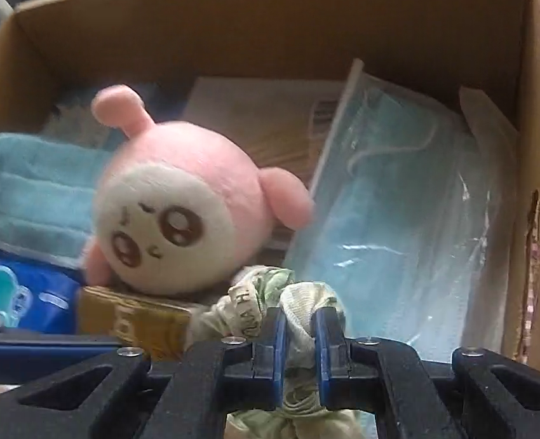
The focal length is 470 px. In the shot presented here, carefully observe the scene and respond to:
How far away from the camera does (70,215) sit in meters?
0.277

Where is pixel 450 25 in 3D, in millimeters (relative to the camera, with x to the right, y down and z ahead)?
(93, -101, 221)

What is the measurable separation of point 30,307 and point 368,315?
0.627ft

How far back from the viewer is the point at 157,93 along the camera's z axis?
340 mm

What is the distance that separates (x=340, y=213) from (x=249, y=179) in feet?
0.157

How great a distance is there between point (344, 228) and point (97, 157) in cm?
17.0

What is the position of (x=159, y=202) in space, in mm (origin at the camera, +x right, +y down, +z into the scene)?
(-49, -7, 208)

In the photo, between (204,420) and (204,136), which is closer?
(204,420)

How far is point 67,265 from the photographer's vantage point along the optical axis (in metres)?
0.267

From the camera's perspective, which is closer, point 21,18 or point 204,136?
point 204,136

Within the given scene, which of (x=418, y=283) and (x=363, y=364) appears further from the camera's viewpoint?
(x=418, y=283)

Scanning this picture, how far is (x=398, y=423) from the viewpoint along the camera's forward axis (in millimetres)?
63

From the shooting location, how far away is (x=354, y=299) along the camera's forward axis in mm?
219

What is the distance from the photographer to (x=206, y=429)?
6.5 centimetres

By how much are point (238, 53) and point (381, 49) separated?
9.3cm

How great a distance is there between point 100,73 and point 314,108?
18.1 cm

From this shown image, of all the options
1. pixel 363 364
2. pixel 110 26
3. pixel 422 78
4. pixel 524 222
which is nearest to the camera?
pixel 363 364

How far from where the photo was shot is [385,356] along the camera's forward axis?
3.57 inches

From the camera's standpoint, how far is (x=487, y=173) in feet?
0.751

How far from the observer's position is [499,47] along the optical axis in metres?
0.220

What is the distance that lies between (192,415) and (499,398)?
1.92 inches

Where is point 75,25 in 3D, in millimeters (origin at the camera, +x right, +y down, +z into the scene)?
(-145, -141, 309)

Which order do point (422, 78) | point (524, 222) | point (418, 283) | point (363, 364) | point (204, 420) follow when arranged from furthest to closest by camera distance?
point (422, 78) > point (418, 283) > point (524, 222) > point (363, 364) > point (204, 420)
